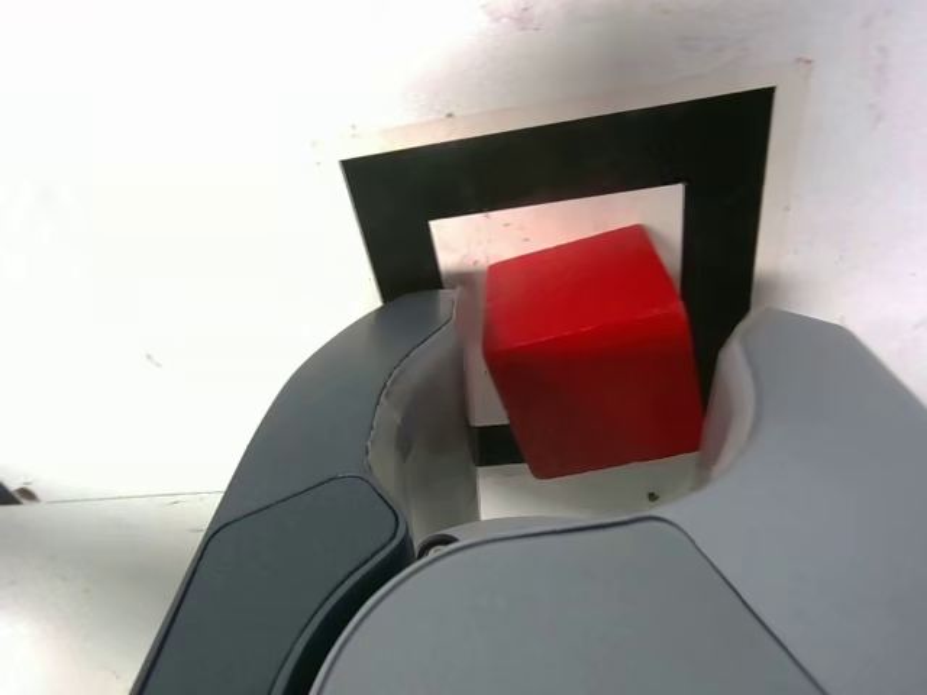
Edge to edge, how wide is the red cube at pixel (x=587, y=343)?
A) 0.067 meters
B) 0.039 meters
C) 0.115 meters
B
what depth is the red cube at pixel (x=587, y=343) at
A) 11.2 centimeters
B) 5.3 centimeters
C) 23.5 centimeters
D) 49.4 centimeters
A
